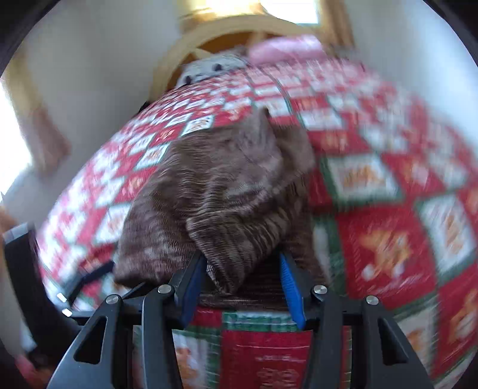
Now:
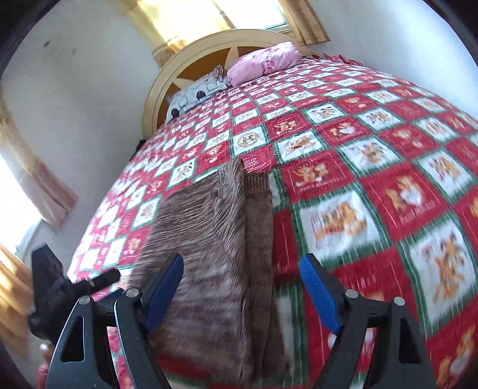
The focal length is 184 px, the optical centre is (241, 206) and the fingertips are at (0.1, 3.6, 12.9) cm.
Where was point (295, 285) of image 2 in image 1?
[329, 217]
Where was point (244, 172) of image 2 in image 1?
[271, 126]
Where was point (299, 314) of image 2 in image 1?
[335, 243]
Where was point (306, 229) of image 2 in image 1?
[334, 177]
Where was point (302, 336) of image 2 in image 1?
[339, 265]
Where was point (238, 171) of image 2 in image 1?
[266, 123]
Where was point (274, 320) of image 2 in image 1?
[310, 244]
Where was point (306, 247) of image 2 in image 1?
[335, 189]
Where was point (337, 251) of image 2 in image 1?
[363, 196]
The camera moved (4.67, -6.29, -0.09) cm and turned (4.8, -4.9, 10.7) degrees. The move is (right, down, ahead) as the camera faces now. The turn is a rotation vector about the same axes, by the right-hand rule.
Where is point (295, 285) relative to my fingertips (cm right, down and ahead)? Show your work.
In image 1: (329, 217)
Lens distortion: too large to triangulate
Estimated depth ≈ 14.5 cm
Right of the camera ≈ 4.8 cm
Down from the camera ≈ 6.9 cm
Offset = (right, down, depth) - fingertips = (4.8, 6.9, 14.5) - (0.1, 3.6, 12.9) = (4.7, 3.3, 1.6) cm
Between the fingers? no
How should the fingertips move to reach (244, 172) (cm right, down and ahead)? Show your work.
In image 1: (271, 126)
Lens distortion: too large to triangulate
Estimated depth ≈ 24.6 cm
Right of the camera = (x - centre x) · depth / focal length = (244 - 241) · 24.6 / 184 = 0.4 cm
Down from the camera = (y - centre y) · depth / focal length = (172 - 206) · 24.6 / 184 = -4.5 cm
Offset = (right, down, depth) - fingertips = (0.4, -4.5, 24.6) - (0.1, 3.6, 12.9) = (0.3, -8.1, 11.7) cm
Between the fingers? no
